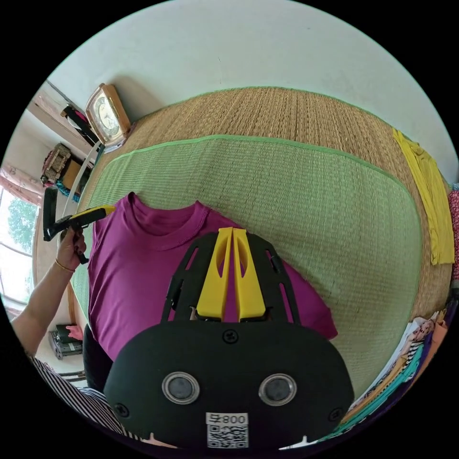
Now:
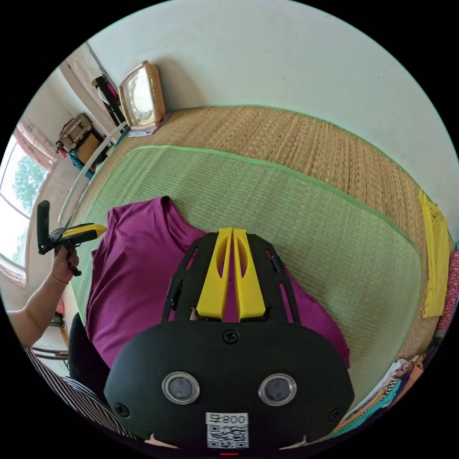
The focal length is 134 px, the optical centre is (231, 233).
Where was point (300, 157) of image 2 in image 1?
[242, 123]
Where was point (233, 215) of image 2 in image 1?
[182, 189]
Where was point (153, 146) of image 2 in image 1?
[124, 155]
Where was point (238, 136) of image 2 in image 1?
[188, 124]
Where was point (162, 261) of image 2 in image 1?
[134, 244]
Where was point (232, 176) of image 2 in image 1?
[182, 158]
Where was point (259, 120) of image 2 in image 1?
[206, 105]
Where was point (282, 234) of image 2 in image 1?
[225, 192]
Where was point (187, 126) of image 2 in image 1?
[148, 130]
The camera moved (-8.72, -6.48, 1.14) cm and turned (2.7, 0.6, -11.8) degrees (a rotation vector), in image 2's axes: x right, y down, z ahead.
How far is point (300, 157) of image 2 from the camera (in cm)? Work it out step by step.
Match in image 1: (242, 123)
Lens distortion: too large to triangulate
Depth ≈ 26.3 cm
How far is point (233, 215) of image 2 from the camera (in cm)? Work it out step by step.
Match in image 1: (182, 189)
Lens distortion: small
With the camera's turn undone = (182, 189) rotated by (-2.7, -0.6, 11.8) degrees = (190, 187)
Disparity in x = 190 - 233 = -43 px
Pixels from centre = 190 - 231 = -41 px
Depth = (focal length × move right - pixels from centre × move ahead) / disparity = (134 × (-8.72) - (-41) × 1.14) / (-43) = (-1168.48 - (-46.74)) / (-43) = -1121.74 / (-43) = 26.1 cm
